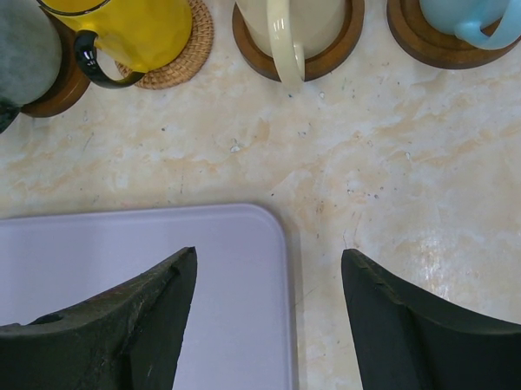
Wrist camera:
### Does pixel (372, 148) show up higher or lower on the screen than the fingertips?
Higher.

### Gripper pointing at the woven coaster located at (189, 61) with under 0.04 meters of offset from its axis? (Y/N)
N.

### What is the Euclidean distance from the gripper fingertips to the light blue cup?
0.210 meters.

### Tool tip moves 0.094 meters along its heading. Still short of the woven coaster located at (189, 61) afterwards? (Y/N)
Y.

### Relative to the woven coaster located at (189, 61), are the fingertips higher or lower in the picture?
Lower.

